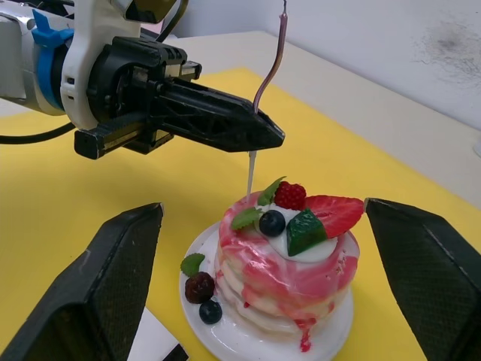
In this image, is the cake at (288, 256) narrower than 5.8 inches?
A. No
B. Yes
B. Yes
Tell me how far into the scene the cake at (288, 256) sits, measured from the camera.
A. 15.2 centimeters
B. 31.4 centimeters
A. 15.2 centimeters
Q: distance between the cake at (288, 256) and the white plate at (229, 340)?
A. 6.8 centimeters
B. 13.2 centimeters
A. 6.8 centimeters
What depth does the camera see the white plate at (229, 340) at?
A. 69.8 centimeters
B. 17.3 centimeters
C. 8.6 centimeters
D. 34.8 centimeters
B. 17.3 centimeters
